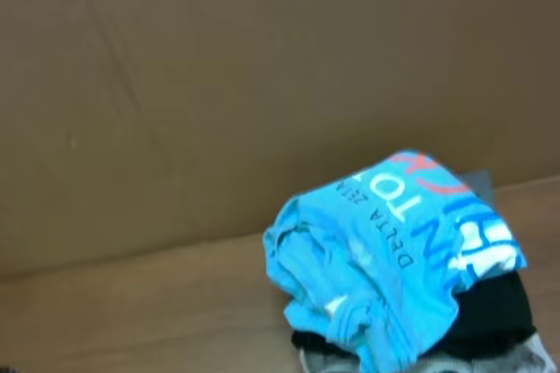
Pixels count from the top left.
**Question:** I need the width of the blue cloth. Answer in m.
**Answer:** 0.24

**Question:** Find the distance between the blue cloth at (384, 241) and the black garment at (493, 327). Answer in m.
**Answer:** 0.13

